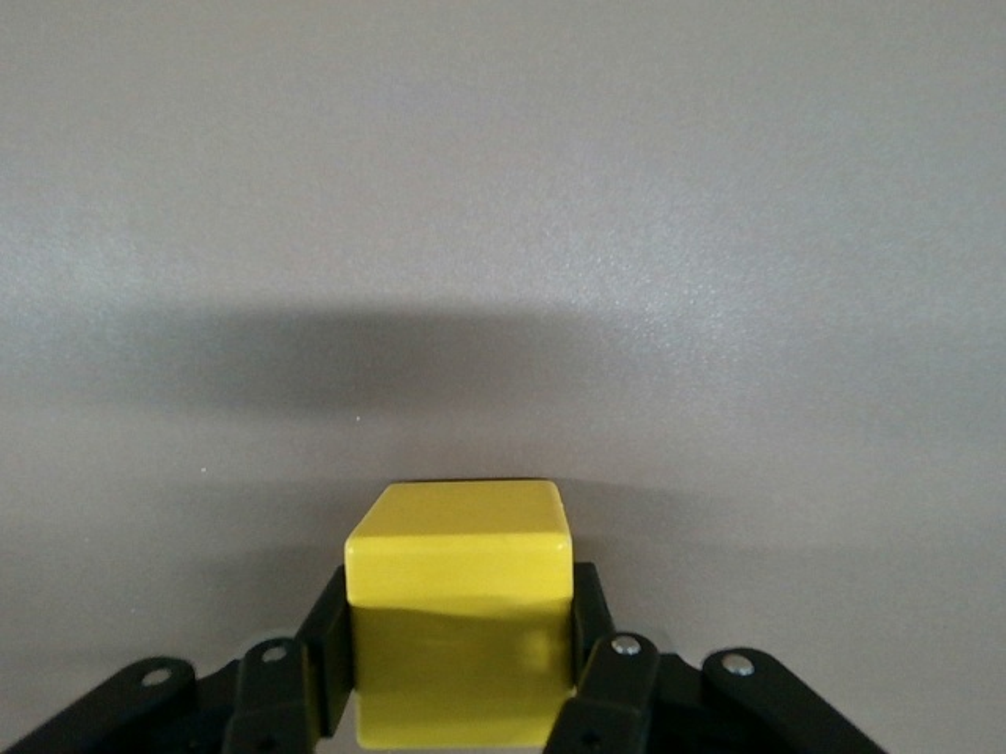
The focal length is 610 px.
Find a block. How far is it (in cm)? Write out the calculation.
Location: (459, 566)
Opposite edges: (352, 616), (569, 612)
Span in the image = √((569 - 352)² + (616 - 612)²) = 217 px
True span ≈ 5.0 cm
Depth = focal length × true span / span in the image = 610 × 5.0 / 217 = 14.1 cm
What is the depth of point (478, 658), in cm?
13.9
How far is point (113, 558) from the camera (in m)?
0.190
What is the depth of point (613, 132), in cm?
18.2
